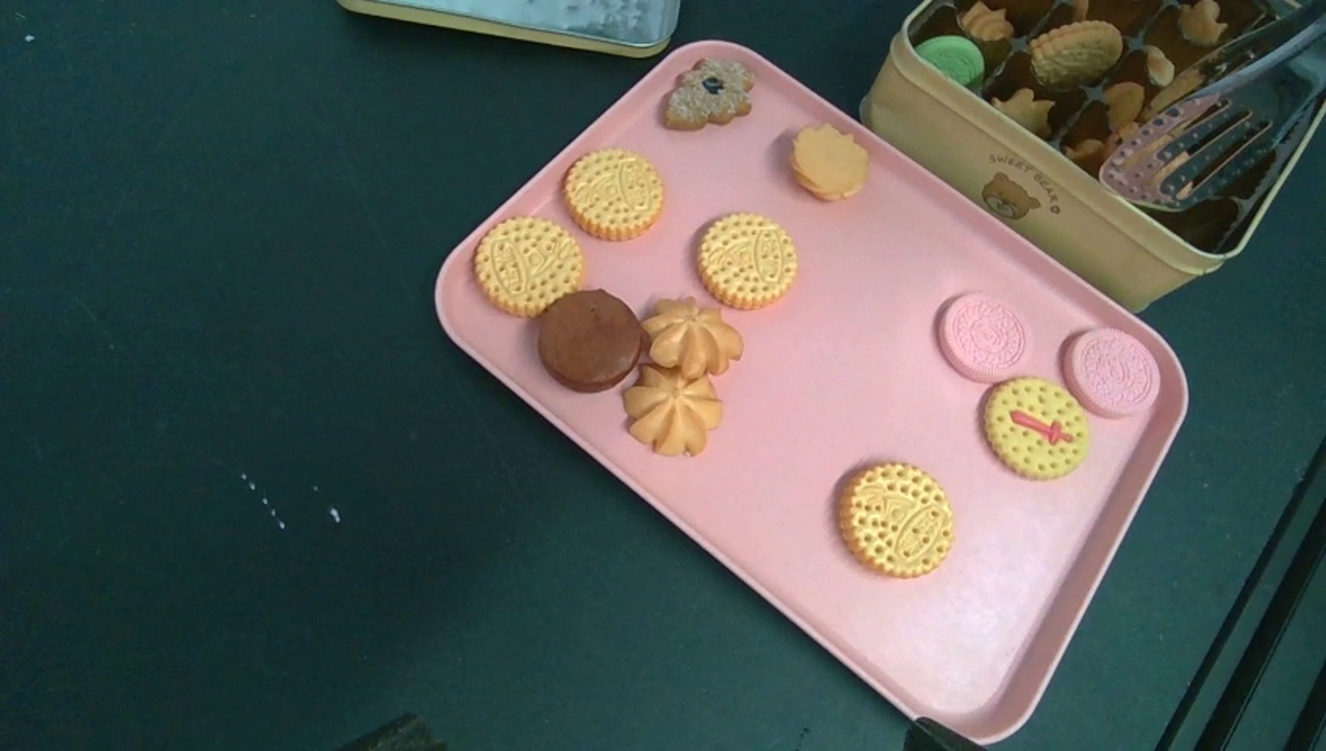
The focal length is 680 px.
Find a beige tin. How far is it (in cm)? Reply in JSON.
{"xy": [928, 116], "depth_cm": 33.0}
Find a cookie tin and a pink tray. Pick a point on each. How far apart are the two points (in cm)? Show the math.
Cookie tin: pixel (1139, 251), depth ≈ 30.8 cm
Pink tray: pixel (845, 395), depth ≈ 31.0 cm
Gap in the image plane ≈ 15.0 cm
Depth gap = 31.0 - 30.8 = 0.2 cm
Distance = √(gap in the image plane² + depth gap²) = √(15.0² + 0.2²) = 15.0 cm
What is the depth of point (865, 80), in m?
0.375
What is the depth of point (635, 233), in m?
0.321
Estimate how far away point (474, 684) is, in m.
0.258
